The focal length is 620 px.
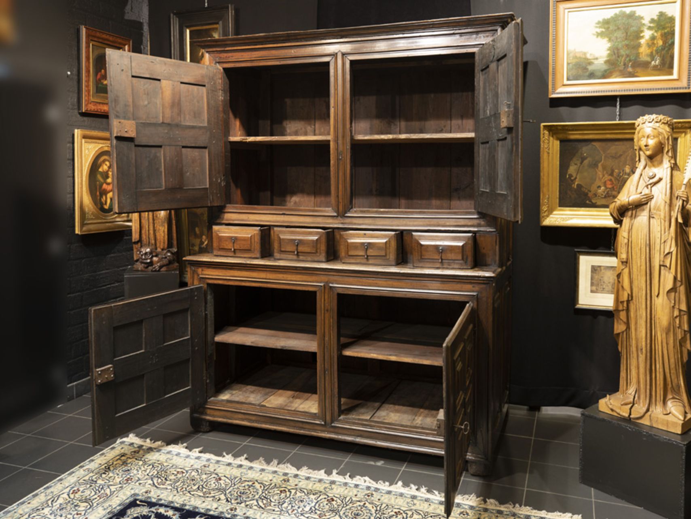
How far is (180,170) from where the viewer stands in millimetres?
3518

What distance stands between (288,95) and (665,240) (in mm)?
2513

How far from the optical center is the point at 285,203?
4.27 m

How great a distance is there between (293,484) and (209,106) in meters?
2.15

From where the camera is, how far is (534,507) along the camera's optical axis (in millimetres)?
2912

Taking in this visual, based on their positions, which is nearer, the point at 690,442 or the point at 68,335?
the point at 690,442

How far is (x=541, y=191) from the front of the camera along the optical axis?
387 cm

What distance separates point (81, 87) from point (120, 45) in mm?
482

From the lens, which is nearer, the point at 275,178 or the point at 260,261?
the point at 260,261

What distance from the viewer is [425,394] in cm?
385

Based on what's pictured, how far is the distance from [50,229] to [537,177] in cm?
320

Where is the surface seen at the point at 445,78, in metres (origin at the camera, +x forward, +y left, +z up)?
(3.86, -0.62, 1.12)

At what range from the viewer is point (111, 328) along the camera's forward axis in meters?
3.20

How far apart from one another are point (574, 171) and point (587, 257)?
1.76 feet

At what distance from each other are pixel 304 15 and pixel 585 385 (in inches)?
120

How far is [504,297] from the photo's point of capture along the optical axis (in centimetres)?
360

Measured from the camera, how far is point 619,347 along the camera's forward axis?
10.2 feet

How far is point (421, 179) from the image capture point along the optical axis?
397 centimetres

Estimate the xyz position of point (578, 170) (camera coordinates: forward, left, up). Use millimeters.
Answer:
(3797, -1430, 546)

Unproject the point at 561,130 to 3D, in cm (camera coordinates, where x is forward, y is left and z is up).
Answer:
(378, -132, 79)

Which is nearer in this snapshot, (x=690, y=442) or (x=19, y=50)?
(x=690, y=442)

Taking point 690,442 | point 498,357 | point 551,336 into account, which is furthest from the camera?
point 551,336

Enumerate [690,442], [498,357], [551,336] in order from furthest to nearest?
1. [551,336]
2. [498,357]
3. [690,442]
